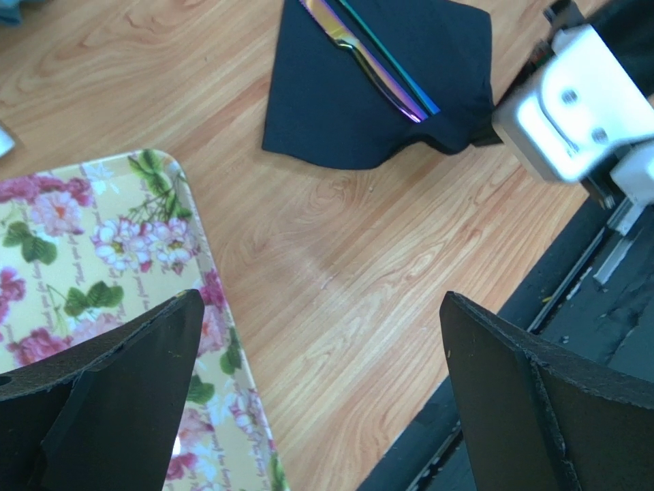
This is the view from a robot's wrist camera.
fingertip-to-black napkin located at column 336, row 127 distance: 0.24 meters
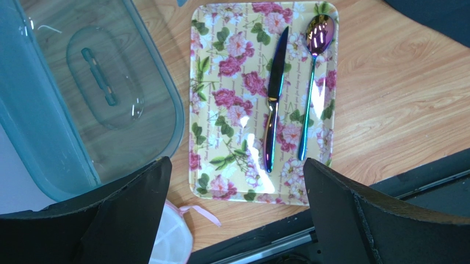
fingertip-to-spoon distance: 0.28 meters
